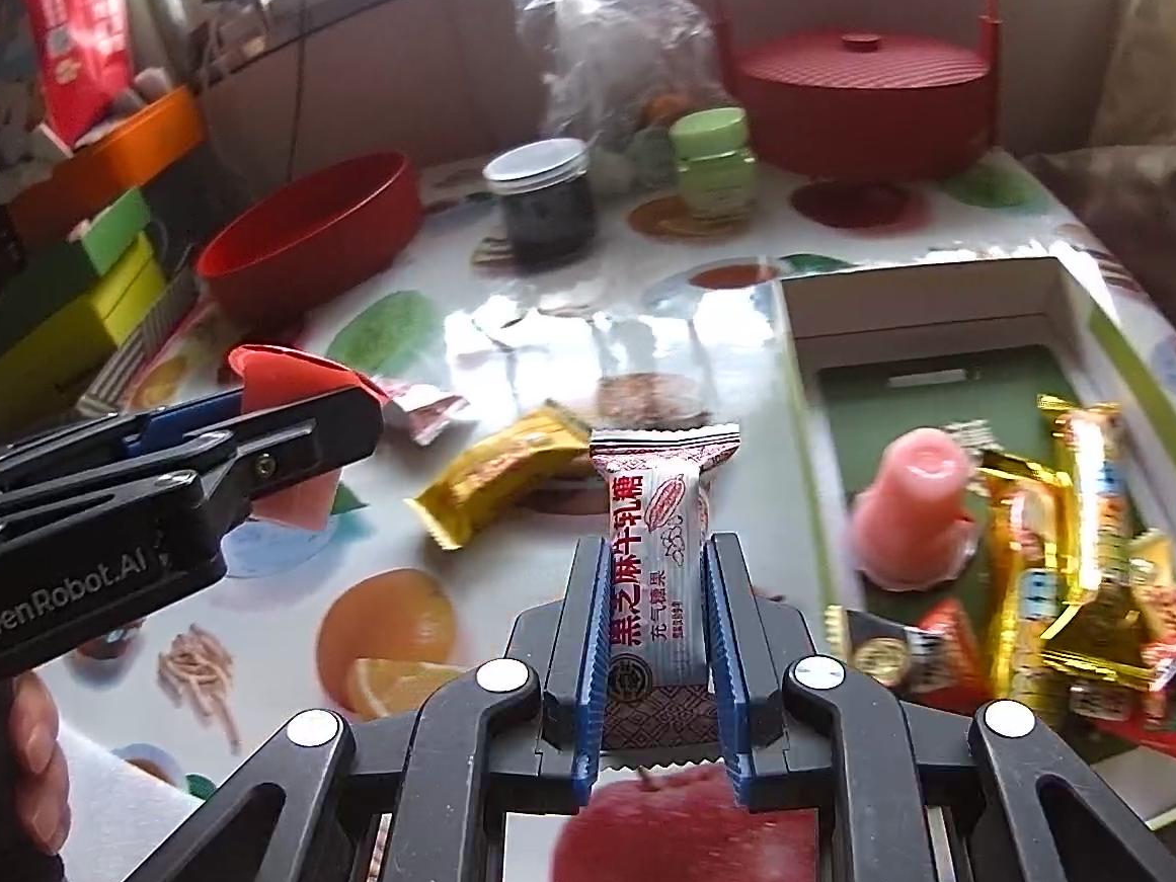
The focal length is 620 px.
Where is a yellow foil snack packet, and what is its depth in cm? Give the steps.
Location: (501, 474)
Endpoints: (424, 525), (582, 420)
Size in pixels = √((582 - 424)² + (525 - 420)²) = 190 px
True size ≈ 8.1 cm
Depth = focal length · true size / size in pixels = 620 · 8.1 / 190 = 26.4 cm
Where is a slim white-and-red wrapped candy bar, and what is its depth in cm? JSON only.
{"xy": [658, 514], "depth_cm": 11.9}
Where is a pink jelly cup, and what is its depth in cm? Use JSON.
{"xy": [912, 514], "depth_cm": 17.7}
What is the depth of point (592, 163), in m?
0.441
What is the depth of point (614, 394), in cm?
29.4
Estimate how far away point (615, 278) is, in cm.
37.1
